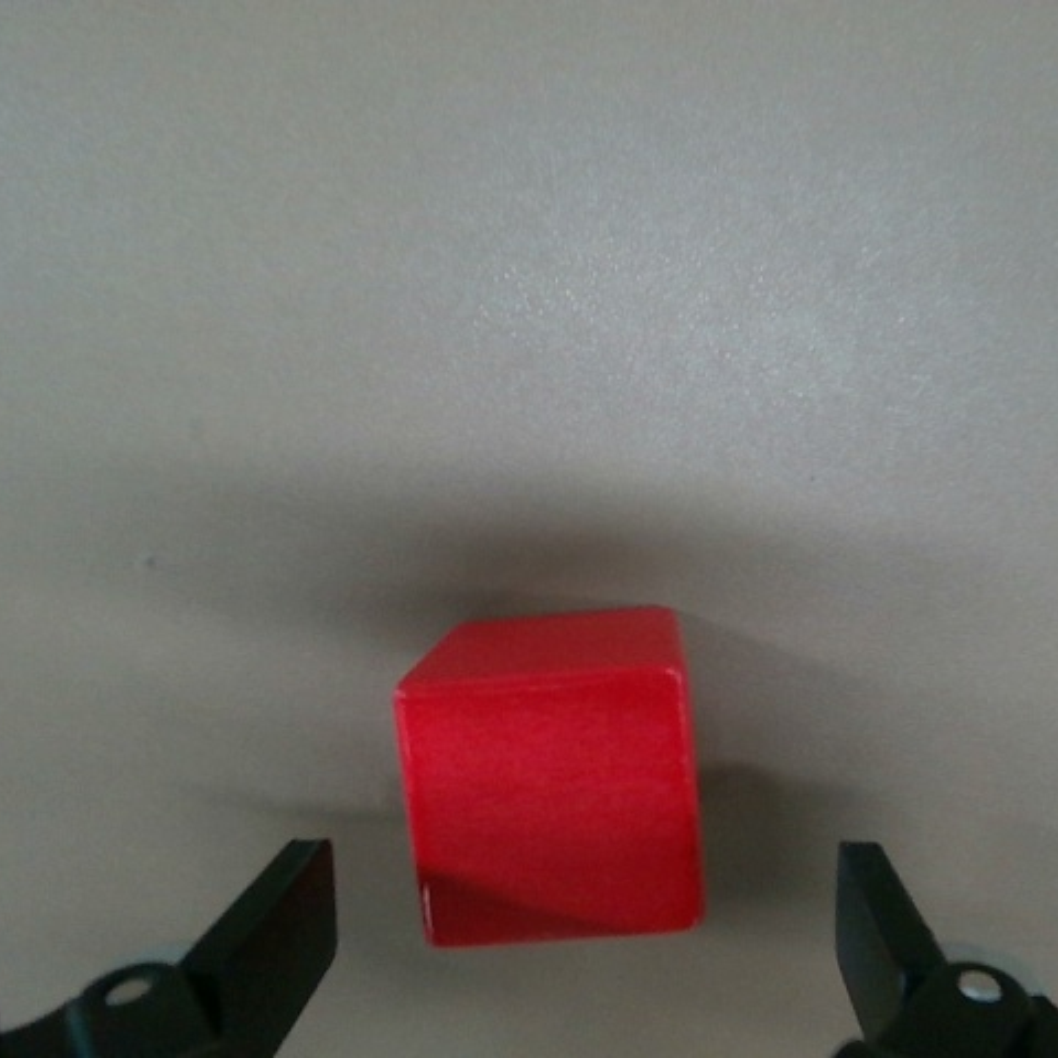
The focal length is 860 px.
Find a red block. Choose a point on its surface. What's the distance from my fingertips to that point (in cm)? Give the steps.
Where the fingertips would meet: at (588, 861), depth ~ 16.4 cm
Red block: at (543, 726), depth ~ 13.2 cm
Ahead = object depth - fingertip depth = 13.2 - 16.4 = -3.2 cm
Right of the fingertips ~ -0.5 cm
Down from the fingertips ~ -3.3 cm
Straight-line distance = sqrt(ahead**2 + right**2 + down**2) = sqrt((-3.2)**2 + (-0.5)**2 + (-3.3)**2) = 4.6 cm
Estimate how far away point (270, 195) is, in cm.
16.5
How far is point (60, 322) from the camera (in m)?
0.17
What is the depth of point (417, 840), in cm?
13.4
